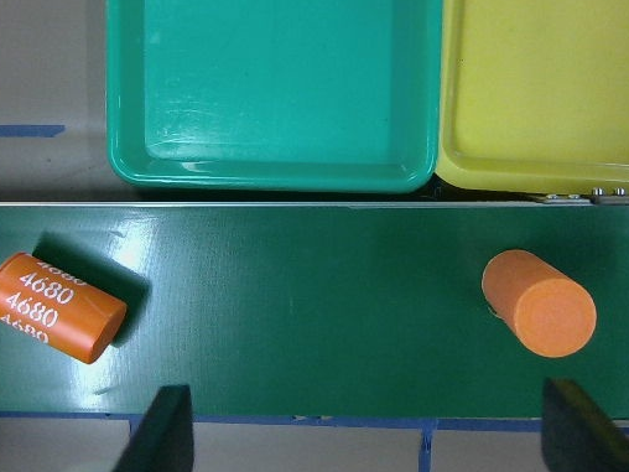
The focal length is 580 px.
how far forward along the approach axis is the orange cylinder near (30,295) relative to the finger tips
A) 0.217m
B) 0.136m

A

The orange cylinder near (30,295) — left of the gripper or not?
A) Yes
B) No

A

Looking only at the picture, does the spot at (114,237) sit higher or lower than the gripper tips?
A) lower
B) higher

B

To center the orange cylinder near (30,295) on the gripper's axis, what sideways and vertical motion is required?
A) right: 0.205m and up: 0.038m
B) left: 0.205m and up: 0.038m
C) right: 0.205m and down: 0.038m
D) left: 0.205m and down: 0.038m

D

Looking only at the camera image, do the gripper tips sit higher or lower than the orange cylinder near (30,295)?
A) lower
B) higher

A

